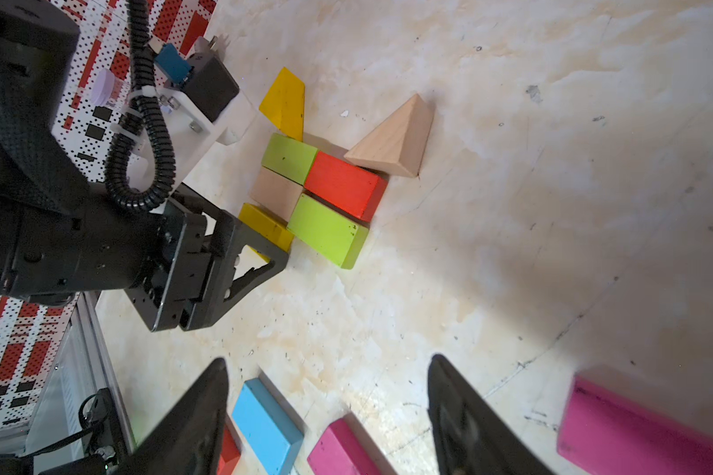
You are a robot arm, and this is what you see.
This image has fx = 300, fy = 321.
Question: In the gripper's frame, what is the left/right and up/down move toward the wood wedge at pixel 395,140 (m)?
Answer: Right 0.042 metres / up 0.043 metres

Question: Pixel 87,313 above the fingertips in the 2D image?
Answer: Yes

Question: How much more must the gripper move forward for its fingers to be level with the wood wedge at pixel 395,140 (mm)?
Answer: 112 millimetres

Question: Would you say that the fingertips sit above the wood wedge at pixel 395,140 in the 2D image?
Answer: No

